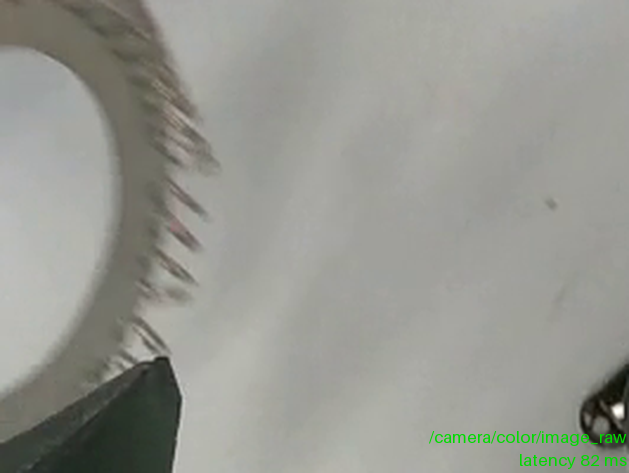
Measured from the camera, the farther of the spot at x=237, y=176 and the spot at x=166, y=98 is the spot at x=237, y=176.
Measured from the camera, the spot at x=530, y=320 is 13 in away.
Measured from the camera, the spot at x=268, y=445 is 14 in away.
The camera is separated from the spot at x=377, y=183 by 15 in.
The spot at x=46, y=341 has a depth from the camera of 16 in.
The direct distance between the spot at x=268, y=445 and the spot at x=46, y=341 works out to 5 in.
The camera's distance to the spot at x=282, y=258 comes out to 15 in.
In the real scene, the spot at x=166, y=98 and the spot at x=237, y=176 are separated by 7 in, point to point.
